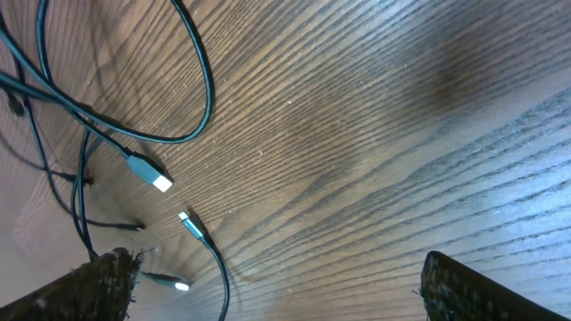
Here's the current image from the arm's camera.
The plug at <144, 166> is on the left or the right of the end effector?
Left.
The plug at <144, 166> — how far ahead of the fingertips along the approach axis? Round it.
Around 15 centimeters.
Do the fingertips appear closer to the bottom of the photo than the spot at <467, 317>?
No.
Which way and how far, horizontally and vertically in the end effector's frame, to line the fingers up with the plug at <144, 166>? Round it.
Left by 12 centimeters, down by 4 centimeters.
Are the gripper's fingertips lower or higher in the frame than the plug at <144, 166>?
Lower.
